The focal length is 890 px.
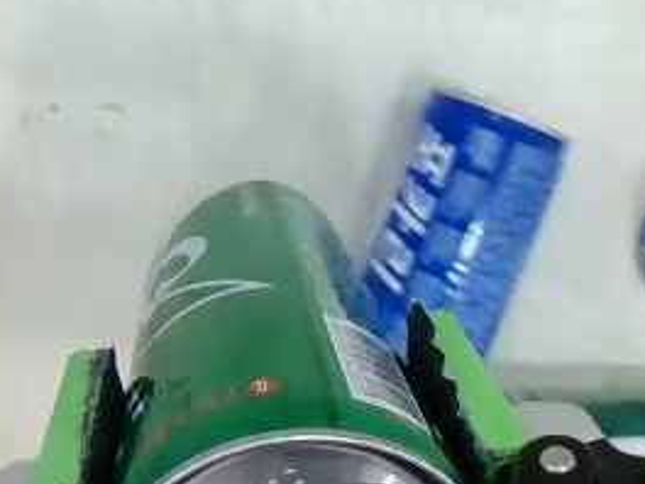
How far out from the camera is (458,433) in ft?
0.393

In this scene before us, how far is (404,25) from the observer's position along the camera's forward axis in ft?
1.028

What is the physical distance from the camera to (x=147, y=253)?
1.029 ft

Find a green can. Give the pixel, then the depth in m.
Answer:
(272, 399), 0.109 m

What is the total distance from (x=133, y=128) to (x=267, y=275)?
17.2 cm

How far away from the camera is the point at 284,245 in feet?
0.534

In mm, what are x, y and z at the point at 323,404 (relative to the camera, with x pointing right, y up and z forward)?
(0, -20, 109)

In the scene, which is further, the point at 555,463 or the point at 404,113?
the point at 404,113

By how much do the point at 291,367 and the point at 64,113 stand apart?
0.211 metres

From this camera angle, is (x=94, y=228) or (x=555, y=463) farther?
(x=94, y=228)

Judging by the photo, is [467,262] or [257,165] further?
[257,165]

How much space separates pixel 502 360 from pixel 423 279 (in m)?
0.080

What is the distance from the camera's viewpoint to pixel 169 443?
10.9 centimetres

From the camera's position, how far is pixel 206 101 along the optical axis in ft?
1.007

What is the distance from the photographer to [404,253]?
28.6cm

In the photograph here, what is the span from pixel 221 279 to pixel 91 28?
0.581 ft

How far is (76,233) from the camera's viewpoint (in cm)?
30.8

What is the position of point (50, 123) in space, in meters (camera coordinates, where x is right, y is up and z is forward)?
(-0.095, 0.041, 0.299)
